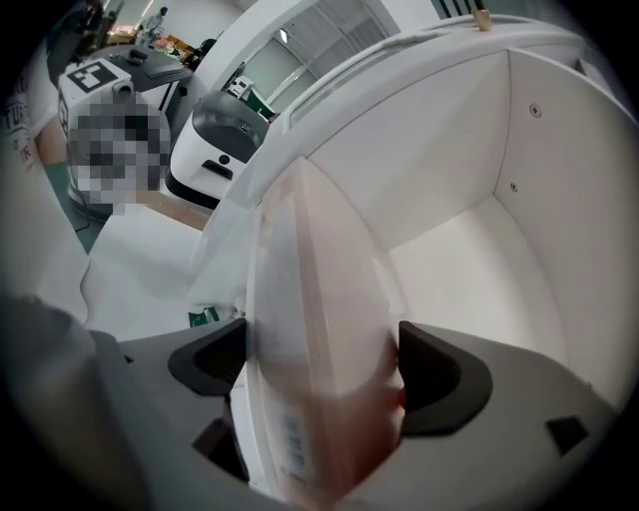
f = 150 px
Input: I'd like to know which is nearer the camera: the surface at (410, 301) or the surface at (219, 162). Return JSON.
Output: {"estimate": "surface at (410, 301)"}
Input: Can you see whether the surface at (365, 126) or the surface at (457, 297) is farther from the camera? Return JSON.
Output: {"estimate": "surface at (457, 297)"}
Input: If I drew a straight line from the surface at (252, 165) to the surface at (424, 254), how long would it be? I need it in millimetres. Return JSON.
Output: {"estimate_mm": 429}
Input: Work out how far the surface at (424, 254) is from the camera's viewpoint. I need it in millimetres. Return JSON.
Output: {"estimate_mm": 228}
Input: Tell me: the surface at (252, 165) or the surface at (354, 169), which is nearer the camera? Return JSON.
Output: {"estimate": "surface at (354, 169)"}
